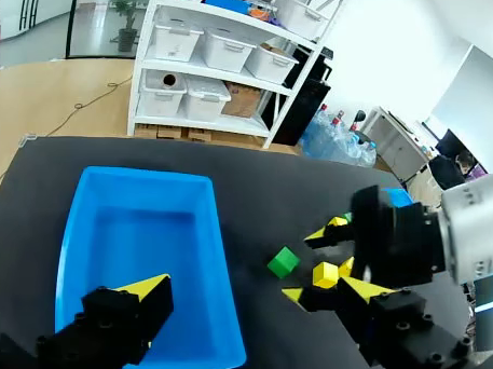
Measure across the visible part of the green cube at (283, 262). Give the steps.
Actual span ≈ 3.9 cm
Opposite edges: (274, 272), (293, 253)
Apparent span = √((293 − 274)² + (272 − 253)²) = 27 px
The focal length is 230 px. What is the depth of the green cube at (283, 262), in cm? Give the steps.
Distance from the camera = focal length × actual span ÷ apparent span = 230 × 3.9 ÷ 27 = 33.2 cm
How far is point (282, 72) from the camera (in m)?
1.41
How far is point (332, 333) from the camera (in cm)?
28.1
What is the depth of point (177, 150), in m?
0.41
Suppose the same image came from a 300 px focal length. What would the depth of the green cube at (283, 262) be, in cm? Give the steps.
Distance from the camera = focal length × actual span ÷ apparent span = 300 × 3.9 ÷ 27 = 43.3 cm
